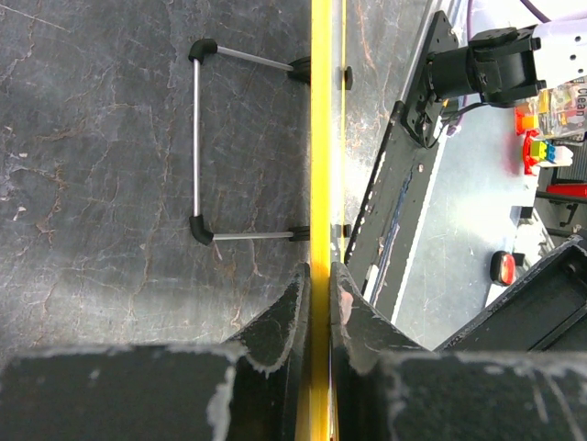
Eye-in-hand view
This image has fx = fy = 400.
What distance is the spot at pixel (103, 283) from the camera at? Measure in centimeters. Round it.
about 27 cm

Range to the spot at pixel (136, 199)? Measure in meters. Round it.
about 0.29 m

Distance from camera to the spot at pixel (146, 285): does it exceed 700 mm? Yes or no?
no

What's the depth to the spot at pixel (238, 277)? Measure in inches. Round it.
about 14 in

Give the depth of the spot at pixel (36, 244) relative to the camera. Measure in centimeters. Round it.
about 25 cm

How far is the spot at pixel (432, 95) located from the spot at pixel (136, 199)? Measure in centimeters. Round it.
about 42 cm

